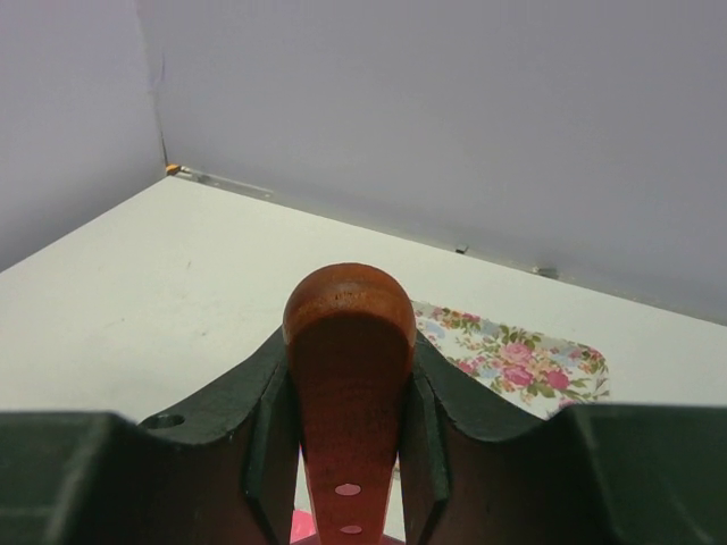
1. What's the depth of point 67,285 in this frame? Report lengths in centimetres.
About 57.7 cm
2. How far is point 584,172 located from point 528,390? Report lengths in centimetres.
About 28.3 cm
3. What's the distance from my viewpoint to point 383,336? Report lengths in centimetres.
About 9.8 cm
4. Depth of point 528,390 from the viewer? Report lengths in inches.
About 19.1 in
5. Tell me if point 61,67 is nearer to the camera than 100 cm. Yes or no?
Yes
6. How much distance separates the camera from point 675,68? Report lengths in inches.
About 19.8 in
